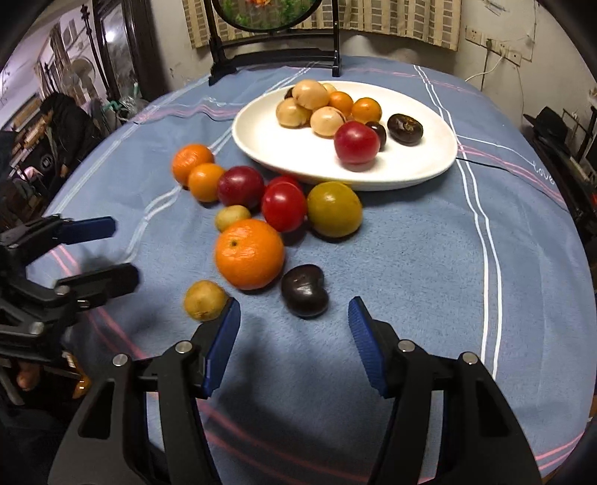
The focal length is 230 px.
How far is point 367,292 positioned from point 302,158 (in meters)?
0.147

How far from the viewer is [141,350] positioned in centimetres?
11.9

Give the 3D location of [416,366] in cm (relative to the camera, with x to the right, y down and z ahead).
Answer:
(4.1, 4.1, 6.2)

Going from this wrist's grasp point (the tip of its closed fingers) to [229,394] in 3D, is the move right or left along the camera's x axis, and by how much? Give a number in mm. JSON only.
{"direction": "left", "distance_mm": 39}

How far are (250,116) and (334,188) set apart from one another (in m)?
0.183

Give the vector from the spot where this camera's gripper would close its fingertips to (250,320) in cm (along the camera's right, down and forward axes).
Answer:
(-2.9, 1.1, 0.7)

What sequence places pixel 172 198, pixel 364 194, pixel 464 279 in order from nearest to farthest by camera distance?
pixel 464 279 < pixel 364 194 < pixel 172 198

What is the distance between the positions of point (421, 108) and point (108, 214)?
43.2 cm

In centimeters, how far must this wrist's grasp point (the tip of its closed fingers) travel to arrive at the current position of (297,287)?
1.2

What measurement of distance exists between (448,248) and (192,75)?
5.692 feet

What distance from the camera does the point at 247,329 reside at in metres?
0.133

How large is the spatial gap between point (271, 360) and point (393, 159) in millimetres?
214

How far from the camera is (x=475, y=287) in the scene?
128 millimetres

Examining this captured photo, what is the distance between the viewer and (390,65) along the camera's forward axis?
1.496ft

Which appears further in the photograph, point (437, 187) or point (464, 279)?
point (437, 187)

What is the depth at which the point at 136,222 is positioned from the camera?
0.198m

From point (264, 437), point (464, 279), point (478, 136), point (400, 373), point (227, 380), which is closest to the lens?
point (400, 373)

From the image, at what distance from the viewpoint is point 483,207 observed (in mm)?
168

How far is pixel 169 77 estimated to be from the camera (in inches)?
46.56

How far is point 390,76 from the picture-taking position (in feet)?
1.282

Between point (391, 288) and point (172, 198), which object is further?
point (172, 198)

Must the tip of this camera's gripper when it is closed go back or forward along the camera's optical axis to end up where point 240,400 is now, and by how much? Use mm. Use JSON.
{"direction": "back", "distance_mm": 24}

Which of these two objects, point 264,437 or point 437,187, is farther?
point 437,187

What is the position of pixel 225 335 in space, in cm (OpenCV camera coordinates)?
(-3.0, 3.9, 8.9)

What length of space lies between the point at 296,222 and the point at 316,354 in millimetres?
82

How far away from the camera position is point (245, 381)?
113mm

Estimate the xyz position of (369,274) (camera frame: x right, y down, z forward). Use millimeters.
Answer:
(49, 20, 148)
